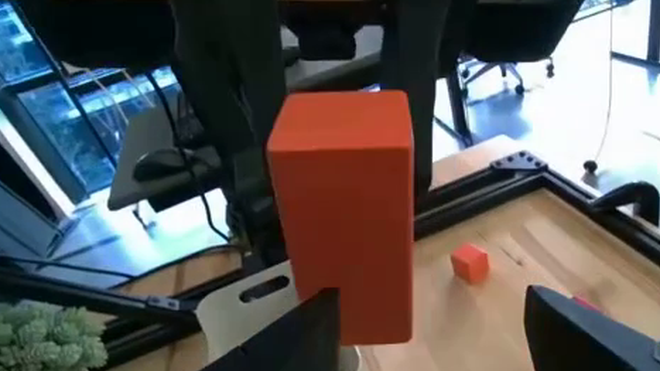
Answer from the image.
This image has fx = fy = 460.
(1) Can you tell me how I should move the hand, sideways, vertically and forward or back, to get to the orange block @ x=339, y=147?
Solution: Left: 21 mm, up: 38 mm and back: 2 mm.
